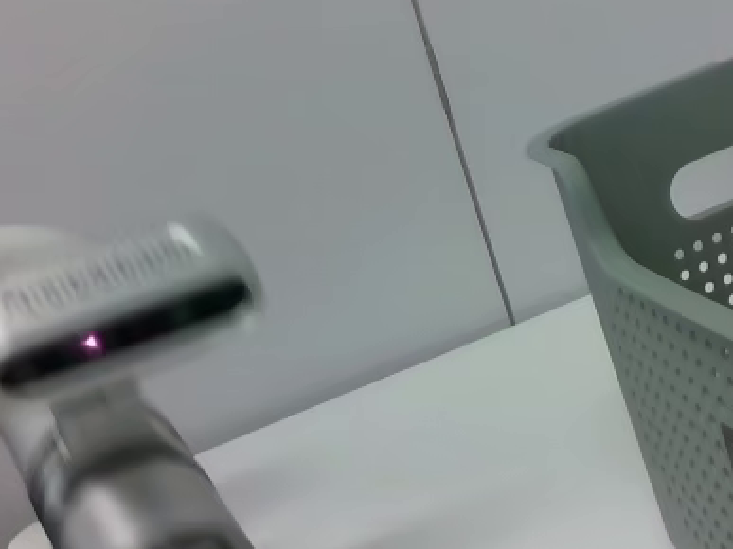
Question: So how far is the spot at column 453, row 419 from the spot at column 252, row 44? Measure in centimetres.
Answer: Approx. 28.8 centimetres.

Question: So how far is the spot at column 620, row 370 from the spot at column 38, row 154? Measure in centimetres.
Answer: Approx. 45.8 centimetres.

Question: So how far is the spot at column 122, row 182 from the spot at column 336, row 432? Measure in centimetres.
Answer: Approx. 22.3 centimetres.

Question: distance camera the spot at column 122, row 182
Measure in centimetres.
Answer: Approx. 78.7 centimetres.

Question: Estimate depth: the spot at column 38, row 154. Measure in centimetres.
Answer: Approx. 77.3 centimetres.

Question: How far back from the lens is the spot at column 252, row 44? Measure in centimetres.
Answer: Approx. 78.5 centimetres.

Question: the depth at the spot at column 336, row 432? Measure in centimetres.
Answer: Approx. 77.5 centimetres.

